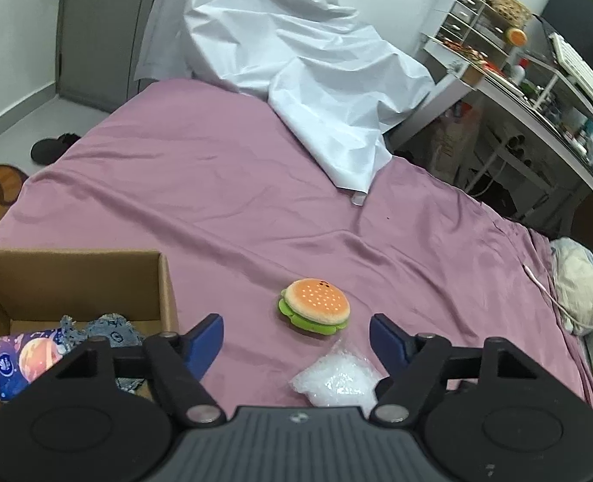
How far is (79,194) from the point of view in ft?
0.927

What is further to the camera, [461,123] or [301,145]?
[461,123]

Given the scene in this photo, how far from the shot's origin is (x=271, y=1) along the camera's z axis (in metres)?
0.587

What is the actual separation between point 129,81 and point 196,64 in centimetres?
75.6

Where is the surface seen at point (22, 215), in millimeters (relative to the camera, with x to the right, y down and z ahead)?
(-283, -27, 242)

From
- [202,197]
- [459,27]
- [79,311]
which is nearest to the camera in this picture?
[79,311]

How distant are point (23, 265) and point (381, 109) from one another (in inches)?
25.55

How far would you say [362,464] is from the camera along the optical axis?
4.5 centimetres

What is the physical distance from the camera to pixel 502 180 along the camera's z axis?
1.010 meters

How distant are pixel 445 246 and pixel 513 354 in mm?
381

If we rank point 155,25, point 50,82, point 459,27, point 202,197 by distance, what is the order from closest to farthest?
1. point 202,197
2. point 155,25
3. point 459,27
4. point 50,82

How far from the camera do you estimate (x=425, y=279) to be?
37.2cm

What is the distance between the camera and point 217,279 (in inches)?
11.28

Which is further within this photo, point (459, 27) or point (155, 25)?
point (459, 27)

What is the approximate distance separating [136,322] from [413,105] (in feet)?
2.087

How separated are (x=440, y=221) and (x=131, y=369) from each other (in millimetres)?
465

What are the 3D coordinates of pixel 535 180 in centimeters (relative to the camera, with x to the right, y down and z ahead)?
(77.3, -19.8, 81.6)

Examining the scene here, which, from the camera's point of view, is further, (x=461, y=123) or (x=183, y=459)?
(x=461, y=123)

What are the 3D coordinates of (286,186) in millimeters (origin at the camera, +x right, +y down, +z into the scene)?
(-12, -69, 404)

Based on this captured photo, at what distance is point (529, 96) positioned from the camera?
683 millimetres

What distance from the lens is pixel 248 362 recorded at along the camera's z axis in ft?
0.806

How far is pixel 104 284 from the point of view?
0.604 feet

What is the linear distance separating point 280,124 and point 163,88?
0.702ft
